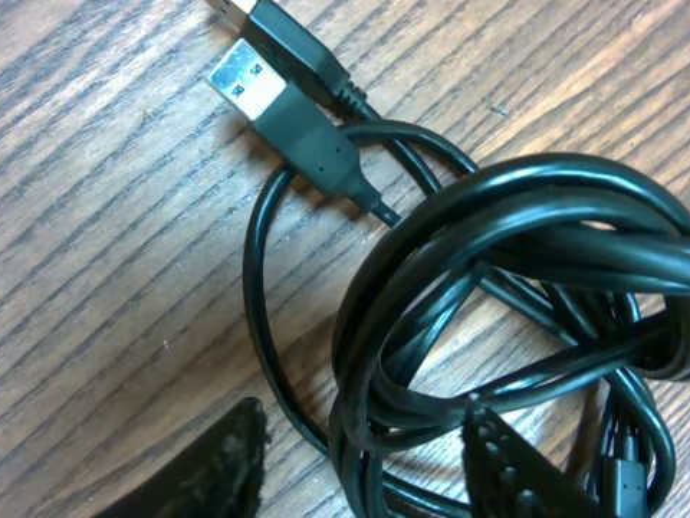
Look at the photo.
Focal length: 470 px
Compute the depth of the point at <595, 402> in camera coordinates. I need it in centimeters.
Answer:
Close to 14.6 centimeters.
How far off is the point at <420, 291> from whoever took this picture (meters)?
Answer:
0.065 meters, roughly.
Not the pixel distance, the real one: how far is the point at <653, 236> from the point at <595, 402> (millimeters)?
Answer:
Looks like 107 millimeters.
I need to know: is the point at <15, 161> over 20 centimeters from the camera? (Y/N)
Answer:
N
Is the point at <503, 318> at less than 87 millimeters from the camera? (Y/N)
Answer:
N
